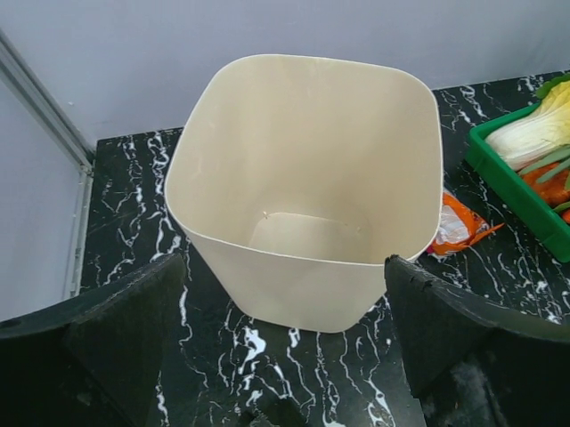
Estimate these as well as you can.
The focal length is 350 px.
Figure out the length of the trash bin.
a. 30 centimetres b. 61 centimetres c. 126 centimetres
a. 30 centimetres

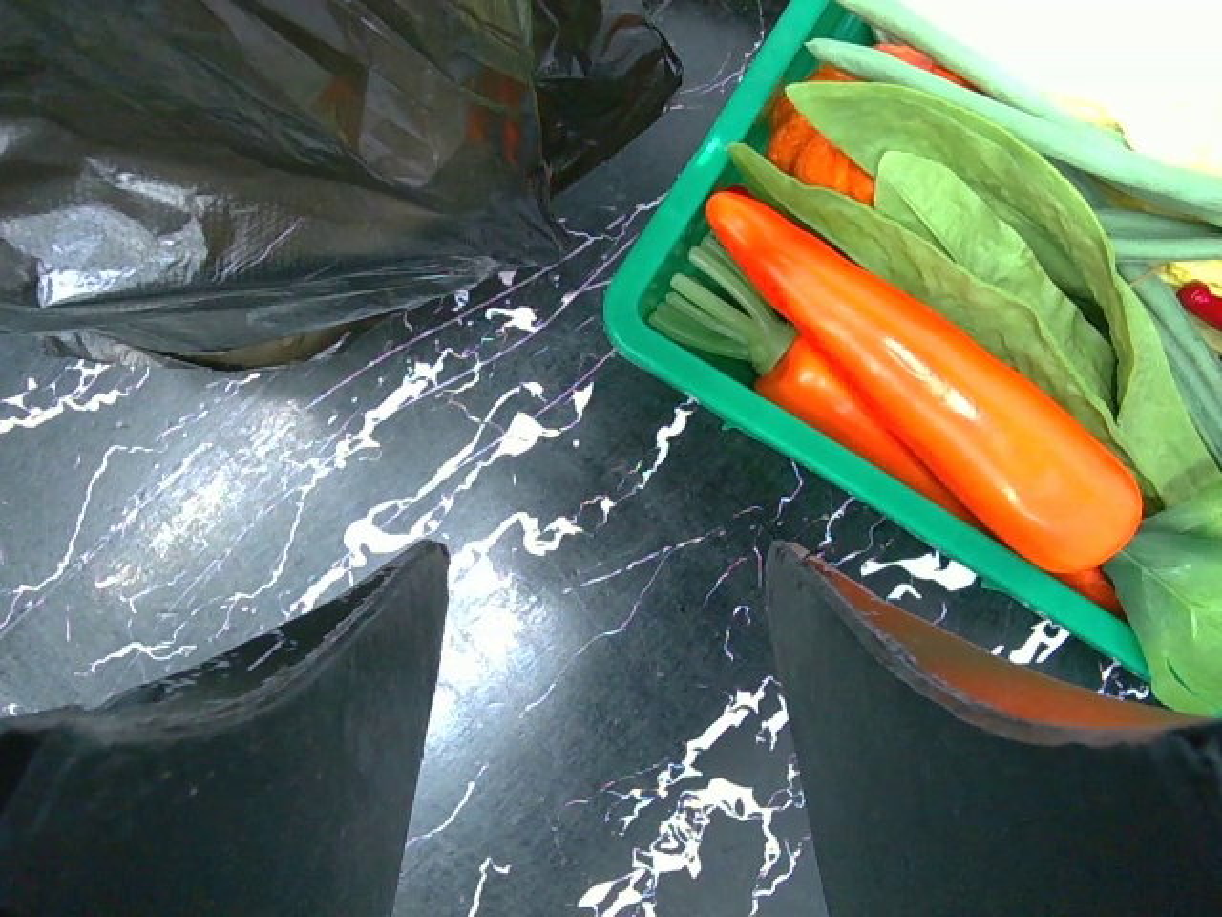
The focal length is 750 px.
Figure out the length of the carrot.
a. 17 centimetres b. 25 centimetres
a. 17 centimetres

